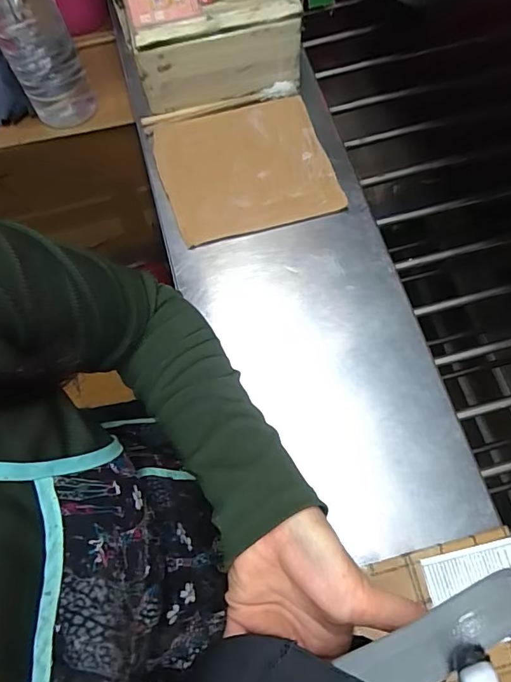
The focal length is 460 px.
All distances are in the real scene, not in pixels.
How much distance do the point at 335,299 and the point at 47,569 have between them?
370 millimetres

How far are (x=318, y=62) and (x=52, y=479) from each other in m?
0.73

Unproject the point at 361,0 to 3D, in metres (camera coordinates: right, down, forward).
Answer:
(0.162, -0.509, 0.743)

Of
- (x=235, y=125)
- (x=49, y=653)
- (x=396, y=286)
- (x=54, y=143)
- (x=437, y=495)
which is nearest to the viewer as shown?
(x=49, y=653)

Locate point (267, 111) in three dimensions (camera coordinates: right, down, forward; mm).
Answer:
(17, -278, 595)

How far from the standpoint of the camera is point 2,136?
0.74 meters

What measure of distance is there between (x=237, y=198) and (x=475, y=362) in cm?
49.7

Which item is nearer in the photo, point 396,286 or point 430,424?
point 430,424

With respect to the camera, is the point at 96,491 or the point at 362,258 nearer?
the point at 96,491

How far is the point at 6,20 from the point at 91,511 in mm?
719

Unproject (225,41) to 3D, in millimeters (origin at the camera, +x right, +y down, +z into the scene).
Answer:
(-32, -330, 548)

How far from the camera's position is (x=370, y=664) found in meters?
0.20

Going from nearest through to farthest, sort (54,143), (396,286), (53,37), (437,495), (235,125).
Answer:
(437,495)
(396,286)
(235,125)
(53,37)
(54,143)

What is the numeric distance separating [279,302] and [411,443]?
0.20 metres

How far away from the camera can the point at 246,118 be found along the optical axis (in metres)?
0.59

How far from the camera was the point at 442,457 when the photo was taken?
0.42 m

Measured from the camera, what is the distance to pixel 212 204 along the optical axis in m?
0.54

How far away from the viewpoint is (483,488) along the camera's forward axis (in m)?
0.41

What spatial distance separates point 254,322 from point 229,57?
312 millimetres

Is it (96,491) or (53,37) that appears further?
(53,37)

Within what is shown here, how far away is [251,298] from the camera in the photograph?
50.5 cm

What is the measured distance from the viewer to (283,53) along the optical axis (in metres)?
0.57

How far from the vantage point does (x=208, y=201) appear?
1.786 ft
